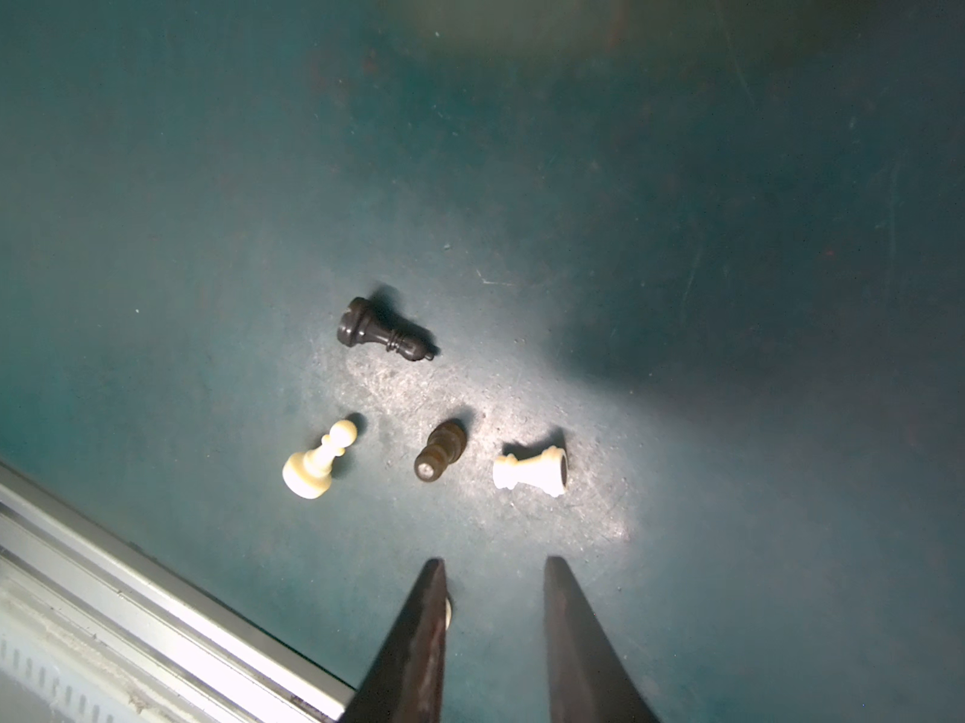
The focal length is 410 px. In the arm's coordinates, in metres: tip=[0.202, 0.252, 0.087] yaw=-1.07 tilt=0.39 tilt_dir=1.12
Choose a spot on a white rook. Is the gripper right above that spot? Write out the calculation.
White rook: pixel (533, 471)
Going straight down, the gripper lands at: (525, 465)
Offset right in the image ≈ 0.004 m
Offset up in the image ≈ -0.002 m
Image right, in the arm's axes = (cos(yaw), sin(yaw)) = (cos(-1.07), sin(-1.07)) = (0.480, -0.877)
Image up, in the arm's axes = (-sin(yaw), cos(yaw)) = (0.877, 0.480)
Move = offset right · image right + offset up · image up = 0.004 · (0.480, -0.877) + (-0.002) · (0.877, 0.480) = (0.000, -0.004) m
Target = tip + move = (0.202, 0.252) + (0.000, -0.004) = (0.202, 0.248) m
Length of the move = √(0.000² + (-0.004)²) = 0.004 m
Lined up (within 0.02 m)? 0.004 < 0.02, so yes
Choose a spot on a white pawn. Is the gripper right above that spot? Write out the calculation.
White pawn: pixel (319, 465)
Going straight down, the gripper lands at: (525, 465)
Offset right in the image ≈ -0.091 m
Offset up in the image ≈ -0.007 m
Image right, in the arm's axes = (cos(yaw), sin(yaw)) = (cos(-1.07), sin(-1.07)) = (0.480, -0.877)
Image up, in the arm's axes = (-sin(yaw), cos(yaw)) = (0.877, 0.480)
Move = offset right · image right + offset up · image up = -0.091 · (0.480, -0.877) + (-0.007) · (0.877, 0.480) = (-0.050, 0.076) m
Target = tip + move = (0.202, 0.252) + (-0.050, 0.076) = (0.152, 0.328) m
Length of the move = √((-0.050)² + 0.076²) = 0.091 m
Lined up (within 0.02 m)? 0.091 ≥ 0.02, so no
